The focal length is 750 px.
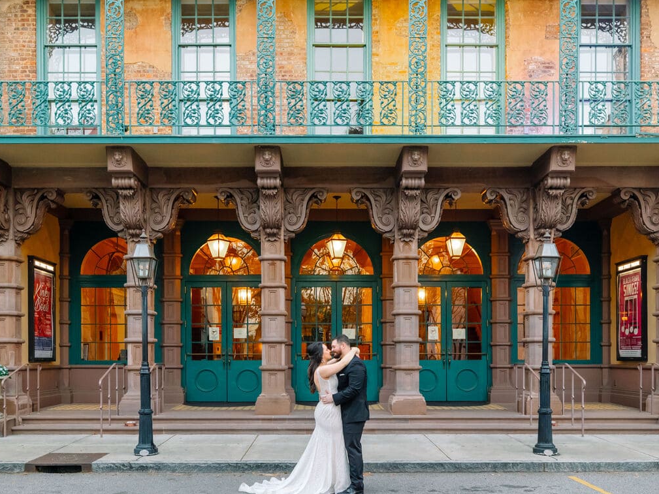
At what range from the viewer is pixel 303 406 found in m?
15.2

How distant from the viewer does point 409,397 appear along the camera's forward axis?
1315 centimetres

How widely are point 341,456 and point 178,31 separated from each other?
873cm

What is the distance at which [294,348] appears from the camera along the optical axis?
15951 millimetres

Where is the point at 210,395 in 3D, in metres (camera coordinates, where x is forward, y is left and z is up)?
(15.80, 2.48, -3.11)

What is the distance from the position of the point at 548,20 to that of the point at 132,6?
7.56 m

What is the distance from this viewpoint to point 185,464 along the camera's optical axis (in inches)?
400

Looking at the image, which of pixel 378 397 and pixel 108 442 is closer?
pixel 108 442

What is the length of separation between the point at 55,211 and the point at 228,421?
19.5ft

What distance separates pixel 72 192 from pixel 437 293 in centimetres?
763

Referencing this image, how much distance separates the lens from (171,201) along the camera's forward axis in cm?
1367

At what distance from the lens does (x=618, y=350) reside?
604 inches

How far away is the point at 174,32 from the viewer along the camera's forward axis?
13795mm

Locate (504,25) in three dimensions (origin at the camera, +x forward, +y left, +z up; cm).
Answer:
(1368, -319, 405)

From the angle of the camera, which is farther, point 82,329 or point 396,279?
point 82,329

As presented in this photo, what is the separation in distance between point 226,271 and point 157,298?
5.11 feet

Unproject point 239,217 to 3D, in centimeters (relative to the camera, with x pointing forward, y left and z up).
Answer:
(1362, 163, 53)

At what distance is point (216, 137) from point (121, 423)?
515cm

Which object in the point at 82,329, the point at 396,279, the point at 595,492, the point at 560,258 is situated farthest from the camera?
the point at 82,329

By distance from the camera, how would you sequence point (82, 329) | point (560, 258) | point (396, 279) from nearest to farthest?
point (560, 258) → point (396, 279) → point (82, 329)

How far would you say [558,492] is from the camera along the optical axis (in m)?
8.85

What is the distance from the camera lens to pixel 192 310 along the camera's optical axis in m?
16.1

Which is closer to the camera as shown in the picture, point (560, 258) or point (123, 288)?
point (560, 258)
